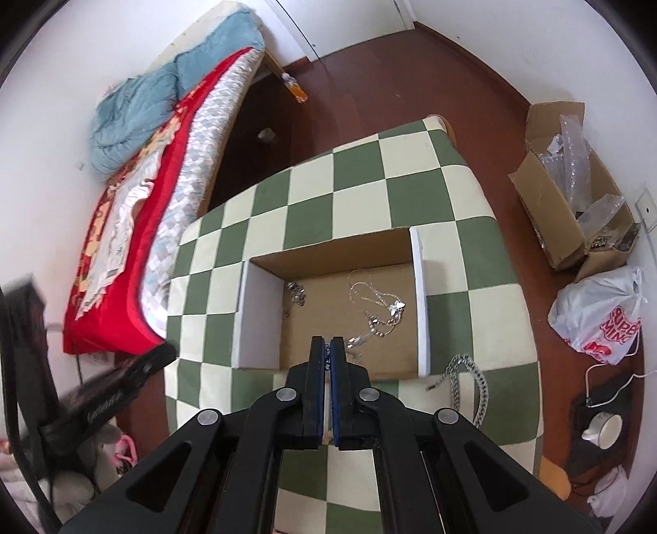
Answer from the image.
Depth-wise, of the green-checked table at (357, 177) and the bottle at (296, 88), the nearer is the green-checked table.
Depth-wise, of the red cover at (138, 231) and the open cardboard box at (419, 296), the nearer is the open cardboard box.
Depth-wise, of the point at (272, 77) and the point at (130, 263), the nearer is the point at (130, 263).
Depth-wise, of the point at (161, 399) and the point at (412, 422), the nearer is the point at (412, 422).
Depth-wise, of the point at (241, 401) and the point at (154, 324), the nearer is the point at (241, 401).
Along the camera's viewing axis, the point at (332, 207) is 32.0 centimetres out.
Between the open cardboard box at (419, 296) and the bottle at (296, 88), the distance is 150.8 centimetres.
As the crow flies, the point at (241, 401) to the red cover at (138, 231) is 53.8 centimetres.
